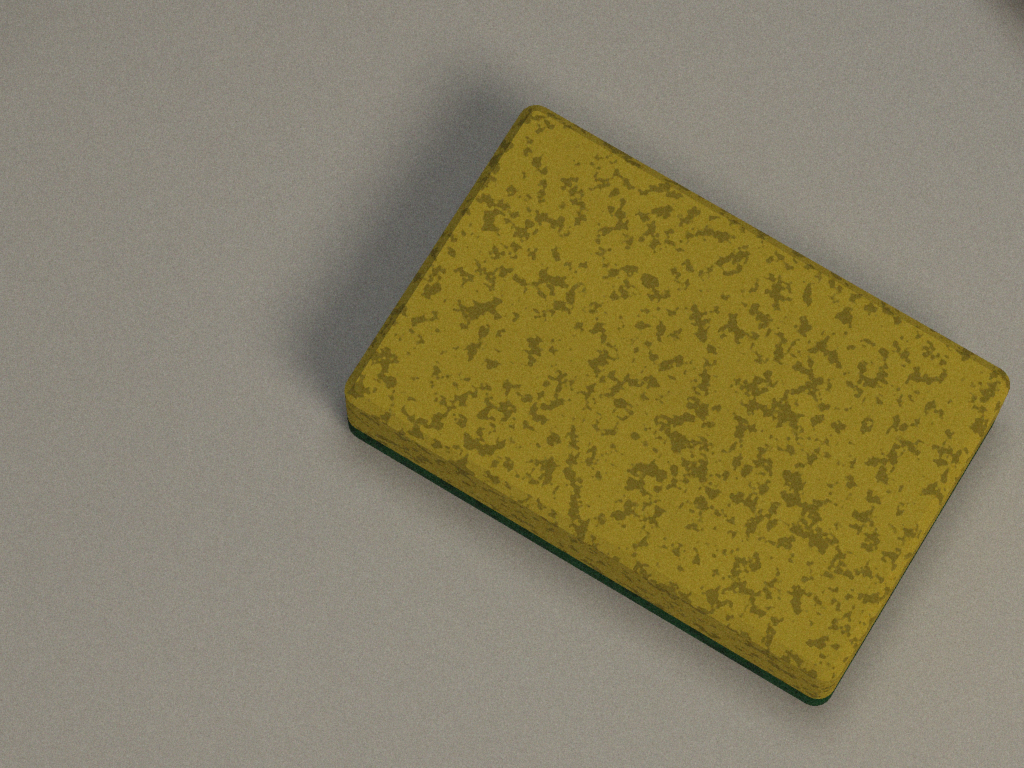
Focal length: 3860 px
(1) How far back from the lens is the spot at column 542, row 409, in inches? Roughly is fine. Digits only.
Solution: 30
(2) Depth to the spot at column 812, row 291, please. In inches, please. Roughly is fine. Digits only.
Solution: 31
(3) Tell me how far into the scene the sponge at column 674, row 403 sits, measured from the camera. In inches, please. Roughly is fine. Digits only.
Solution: 30
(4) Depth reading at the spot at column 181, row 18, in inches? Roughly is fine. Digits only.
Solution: 32
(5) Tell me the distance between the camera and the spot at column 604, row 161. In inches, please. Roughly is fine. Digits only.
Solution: 31
